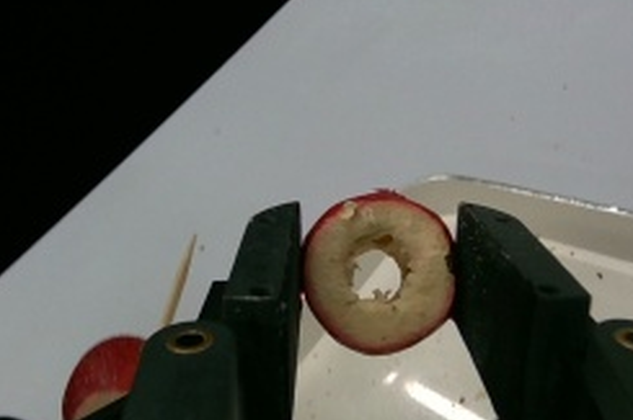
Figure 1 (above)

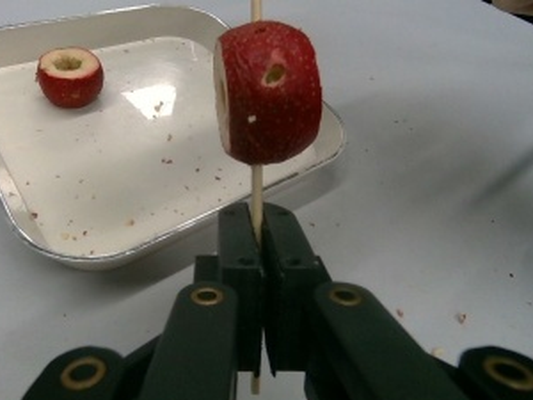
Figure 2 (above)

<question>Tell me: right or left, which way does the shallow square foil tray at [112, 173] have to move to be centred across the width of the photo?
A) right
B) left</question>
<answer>A)</answer>
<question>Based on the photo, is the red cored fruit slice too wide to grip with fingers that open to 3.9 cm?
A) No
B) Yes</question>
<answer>A)</answer>
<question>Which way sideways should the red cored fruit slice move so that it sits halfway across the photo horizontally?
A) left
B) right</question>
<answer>B)</answer>
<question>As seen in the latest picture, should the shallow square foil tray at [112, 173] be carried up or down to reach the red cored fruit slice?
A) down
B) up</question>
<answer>B)</answer>
